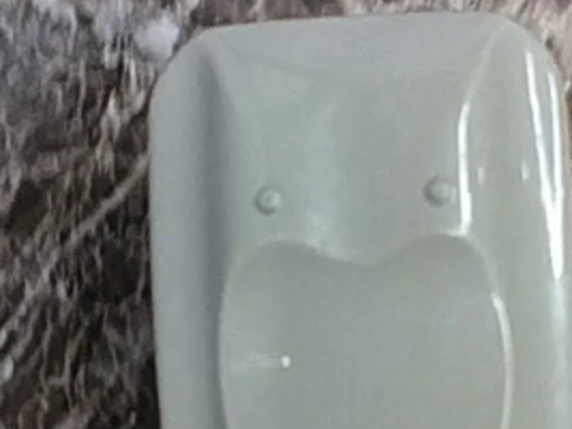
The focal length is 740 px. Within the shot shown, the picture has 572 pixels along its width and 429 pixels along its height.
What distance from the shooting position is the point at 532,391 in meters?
0.072

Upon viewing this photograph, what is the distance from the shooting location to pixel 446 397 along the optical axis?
7.2cm

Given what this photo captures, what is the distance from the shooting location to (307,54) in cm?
8.0

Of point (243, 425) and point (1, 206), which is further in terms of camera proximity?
point (1, 206)

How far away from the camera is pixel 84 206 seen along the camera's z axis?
0.484ft

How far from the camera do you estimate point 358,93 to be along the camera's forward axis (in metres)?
0.078

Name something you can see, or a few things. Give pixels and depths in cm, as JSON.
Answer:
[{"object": "remote control", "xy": [358, 324], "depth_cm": 7.4}]

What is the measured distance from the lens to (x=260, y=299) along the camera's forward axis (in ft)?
0.246

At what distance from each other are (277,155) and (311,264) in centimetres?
1.2

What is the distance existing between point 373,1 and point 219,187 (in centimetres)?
10.9

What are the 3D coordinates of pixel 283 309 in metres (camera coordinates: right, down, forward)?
(0.000, 0.010, 0.075)

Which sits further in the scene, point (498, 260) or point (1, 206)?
point (1, 206)

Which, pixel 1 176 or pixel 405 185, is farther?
pixel 1 176

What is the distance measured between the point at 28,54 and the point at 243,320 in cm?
11.2

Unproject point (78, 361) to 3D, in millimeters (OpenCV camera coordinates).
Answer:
(-40, 27, 136)

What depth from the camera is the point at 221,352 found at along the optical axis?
75 mm

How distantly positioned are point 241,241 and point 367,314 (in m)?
0.015

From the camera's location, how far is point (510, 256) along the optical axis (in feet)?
0.245
